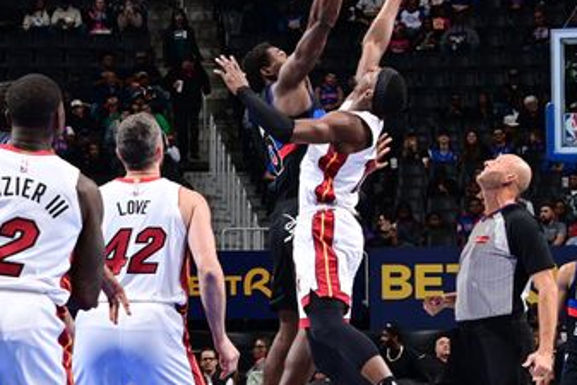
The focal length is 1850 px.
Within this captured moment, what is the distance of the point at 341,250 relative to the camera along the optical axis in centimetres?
1004

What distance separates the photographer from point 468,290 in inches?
390

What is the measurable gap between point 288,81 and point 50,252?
2.98m

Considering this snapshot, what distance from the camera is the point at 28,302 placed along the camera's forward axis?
678 cm

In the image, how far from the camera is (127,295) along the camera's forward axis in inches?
340

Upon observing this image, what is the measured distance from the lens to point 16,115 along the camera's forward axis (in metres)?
6.95

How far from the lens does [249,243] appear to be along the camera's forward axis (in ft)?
76.9

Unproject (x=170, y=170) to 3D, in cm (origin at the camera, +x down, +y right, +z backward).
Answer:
(-30, -157, -2472)

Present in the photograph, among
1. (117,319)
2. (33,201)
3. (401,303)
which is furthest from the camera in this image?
(401,303)

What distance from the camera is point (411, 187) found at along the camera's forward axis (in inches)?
987

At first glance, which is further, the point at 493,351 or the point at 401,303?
the point at 401,303

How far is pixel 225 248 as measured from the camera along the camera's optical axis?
23.2 metres

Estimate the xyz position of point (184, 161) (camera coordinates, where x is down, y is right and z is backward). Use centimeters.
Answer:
(-43, -147, -2607)

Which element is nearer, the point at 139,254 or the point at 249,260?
the point at 139,254

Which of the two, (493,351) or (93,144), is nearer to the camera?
(493,351)

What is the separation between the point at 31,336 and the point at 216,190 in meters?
18.6

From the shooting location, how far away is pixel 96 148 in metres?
24.5

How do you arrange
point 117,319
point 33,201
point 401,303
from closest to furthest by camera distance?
point 33,201 → point 117,319 → point 401,303

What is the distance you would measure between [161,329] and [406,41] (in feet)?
68.9

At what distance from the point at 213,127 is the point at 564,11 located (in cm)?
649

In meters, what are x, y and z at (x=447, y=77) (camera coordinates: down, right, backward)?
(-1.75, 2.43, -28.20)

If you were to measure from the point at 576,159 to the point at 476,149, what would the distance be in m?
5.79

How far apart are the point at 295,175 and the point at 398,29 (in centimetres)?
1912
